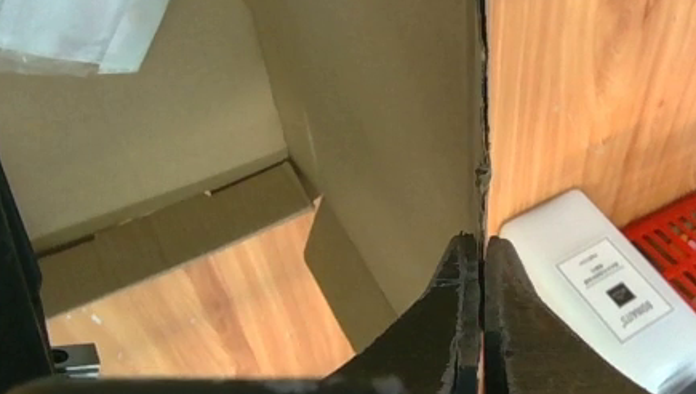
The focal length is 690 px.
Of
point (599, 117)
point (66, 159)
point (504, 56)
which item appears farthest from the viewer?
point (599, 117)

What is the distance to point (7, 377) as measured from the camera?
0.448ft

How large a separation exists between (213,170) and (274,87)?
5.3 centimetres

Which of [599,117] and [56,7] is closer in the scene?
[56,7]

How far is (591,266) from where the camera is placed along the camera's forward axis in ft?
1.502

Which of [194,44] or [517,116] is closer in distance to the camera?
[194,44]

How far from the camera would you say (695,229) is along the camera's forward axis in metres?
0.579

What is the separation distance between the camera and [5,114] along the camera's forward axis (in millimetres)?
282

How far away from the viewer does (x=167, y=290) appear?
39.1 centimetres

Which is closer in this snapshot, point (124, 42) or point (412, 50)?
point (412, 50)

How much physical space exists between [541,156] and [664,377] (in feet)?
0.539

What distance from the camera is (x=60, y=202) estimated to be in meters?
0.319

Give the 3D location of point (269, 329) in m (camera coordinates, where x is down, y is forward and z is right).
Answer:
(0.083, 0.458, -0.047)

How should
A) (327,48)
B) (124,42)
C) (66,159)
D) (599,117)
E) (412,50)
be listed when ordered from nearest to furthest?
(412,50), (327,48), (124,42), (66,159), (599,117)

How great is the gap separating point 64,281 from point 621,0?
0.325 meters

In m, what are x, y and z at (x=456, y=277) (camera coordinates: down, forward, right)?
(0.014, 0.116, 0.018)

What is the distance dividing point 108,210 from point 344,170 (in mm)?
126

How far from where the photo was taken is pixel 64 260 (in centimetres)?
33.2

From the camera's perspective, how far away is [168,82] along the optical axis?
0.299m

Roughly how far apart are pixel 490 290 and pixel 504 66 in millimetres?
297

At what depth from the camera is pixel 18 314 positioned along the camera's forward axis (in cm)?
13.9

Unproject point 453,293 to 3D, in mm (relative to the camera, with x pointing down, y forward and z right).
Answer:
(15, 107, 17)

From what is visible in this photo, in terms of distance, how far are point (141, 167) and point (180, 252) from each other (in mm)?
42
